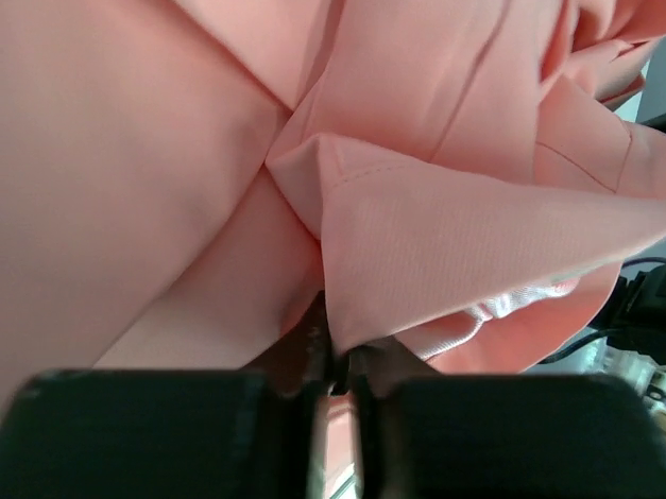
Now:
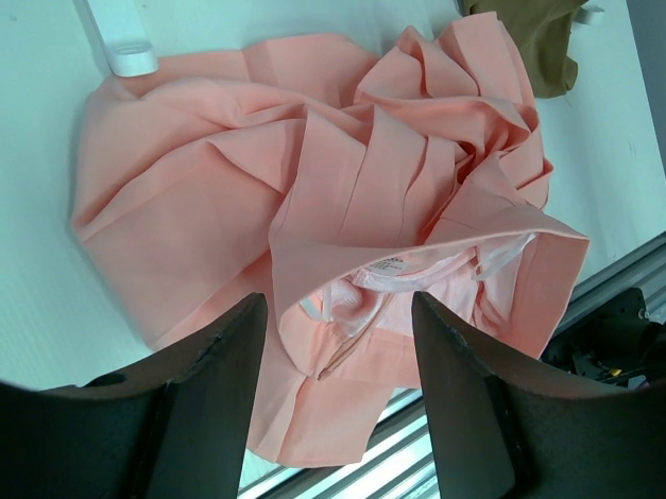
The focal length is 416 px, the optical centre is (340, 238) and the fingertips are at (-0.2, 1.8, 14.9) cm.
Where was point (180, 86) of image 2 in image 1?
out of view
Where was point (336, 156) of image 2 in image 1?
[442, 14]
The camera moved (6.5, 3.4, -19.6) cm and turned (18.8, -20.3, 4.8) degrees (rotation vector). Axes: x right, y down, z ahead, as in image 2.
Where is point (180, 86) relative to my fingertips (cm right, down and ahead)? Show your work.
Match in image 1: out of view, so can't triangulate
Depth ≈ 28.2 cm
Right of the camera = (x − centre x) × depth / focal length = (180 − 340) × 28.2 / 416 = -10.8 cm
Down from the camera = (y − centre y) × depth / focal length = (86 − 238) × 28.2 / 416 = -10.3 cm
Offset = (right, down, depth) − fingertips = (-10.8, -10.3, 28.2) − (-0.2, 1.8, 14.9) = (-10.6, -12.1, 13.3) cm
Is that point where the fingertips would close? no
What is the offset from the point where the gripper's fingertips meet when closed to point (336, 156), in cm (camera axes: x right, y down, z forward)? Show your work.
Match in image 1: (442, 14)
Lens distortion: small
Without the rotation = (442, 14) rotated by (-18.8, 20.3, -4.8) degrees = (581, 136)
Disparity in x = 581 − 336 = 245 px
Pixels from centre = 581 − 340 = 241 px
Depth = (focal length × move right − pixels from centre × move ahead) / disparity = (416 × 6.5 − 241 × (-19.6)) / 245 = (2704 − (-4723.6)) / 245 = 7427.6 / 245 = 30.3 cm
Right of the camera = (x − centre x) × depth / focal length = (336 − 340) × 30.3 / 416 = -0.3 cm
Down from the camera = (y − centre y) × depth / focal length = (156 − 238) × 30.3 / 416 = -6.0 cm
Offset = (right, down, depth) − fingertips = (-0.3, -6.0, 30.3) − (-0.2, 1.8, 14.9) = (-0.1, -7.8, 15.4) cm
Is that point where the fingertips would close? no
